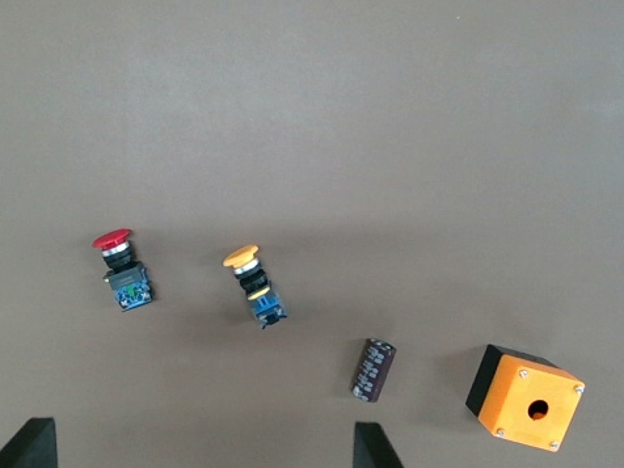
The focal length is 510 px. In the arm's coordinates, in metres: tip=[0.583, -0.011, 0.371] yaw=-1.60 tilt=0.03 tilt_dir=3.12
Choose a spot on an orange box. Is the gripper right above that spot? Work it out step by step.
Orange box: at (523, 397)
Where the gripper would land: (228, 259)
Gap right in the picture ≈ 0.290 m
Gap up in the picture ≈ -0.137 m
Picture right, in the arm's axes = (cos(yaw), sin(yaw)) = (cos(-1.60), sin(-1.60)) = (-0.029, -1.000)
Picture up, in the arm's axes = (-sin(yaw), cos(yaw)) = (1.000, -0.029)
Move = gap right × picture right + gap up × picture up = 0.290 × (-0.029, -1.000) + (-0.137) × (1.000, -0.029) = (-0.145, -0.286) m
New position = tip + move = (0.583, -0.011) + (-0.145, -0.286) = (0.438, -0.297) m
Length of the move = √((-0.145)² + (-0.286)²) = 0.321 m
Lined up (within 0.02 m)? 0.321 ≥ 0.02, so no
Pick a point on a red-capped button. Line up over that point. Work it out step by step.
Red-capped button: at (116, 237)
Where the gripper would land: (228, 259)
Gap right in the picture ≈ -0.110 m
Gap up in the picture ≈ 0.024 m
Picture right, in the arm's axes = (cos(yaw), sin(yaw)) = (cos(-1.60), sin(-1.60)) = (-0.029, -1.000)
Picture up, in the arm's axes = (-sin(yaw), cos(yaw)) = (1.000, -0.029)
Move = gap right × picture right + gap up × picture up = -0.110 × (-0.029, -1.000) + 0.024 × (1.000, -0.029) = (0.027, 0.109) m
New position = tip + move = (0.583, -0.011) + (0.027, 0.109) = (0.610, 0.098) m
Length of the move = √(0.027² + 0.109²) = 0.112 m
Lined up before the move (within 0.02 m)? 0.112 ≥ 0.02, so no
